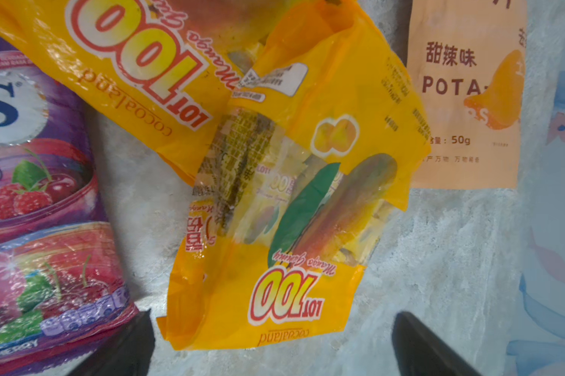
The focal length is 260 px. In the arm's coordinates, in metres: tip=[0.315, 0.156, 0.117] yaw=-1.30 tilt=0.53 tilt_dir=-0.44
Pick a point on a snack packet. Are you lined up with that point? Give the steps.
Snack packet: pixel (320, 148)
Spot straight below the gripper: (270, 311)
Error right in the image ≈ 0.018 m
Error up in the image ≈ 0.062 m
Image right, in the arm's axes = (cos(yaw), sin(yaw)) = (cos(-1.30), sin(-1.30)) = (0.267, -0.964)
Image up, in the arm's axes = (-sin(yaw), cos(yaw)) = (0.964, 0.267)
Move = error right × image right + error up × image up = 0.018 × (0.267, -0.964) + 0.062 × (0.964, 0.267) = (0.065, -0.001) m
New position = tip + move = (0.315, 0.156) + (0.065, -0.001) = (0.380, 0.155) m
Distance to move = √(0.065² + (-0.001)²) = 0.065 m
Lined up (within 0.02 m)? 0.065 ≥ 0.02, so no
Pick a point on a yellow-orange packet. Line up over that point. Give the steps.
Yellow-orange packet: pixel (466, 53)
Spot straight below the gripper: (270, 311)
Error right in the image ≈ 0.194 m
Error up in the image ≈ 0.143 m
Image right, in the arm's axes = (cos(yaw), sin(yaw)) = (cos(-1.30), sin(-1.30)) = (0.267, -0.964)
Image up, in the arm's axes = (-sin(yaw), cos(yaw)) = (0.964, 0.267)
Move = error right × image right + error up × image up = 0.194 × (0.267, -0.964) + 0.143 × (0.964, 0.267) = (0.190, -0.149) m
New position = tip + move = (0.315, 0.156) + (0.190, -0.149) = (0.505, 0.007) m
Distance to move = √(0.190² + (-0.149)²) = 0.241 m
Lined up to begin with (within 0.02 m)? 0.241 ≥ 0.02, so no
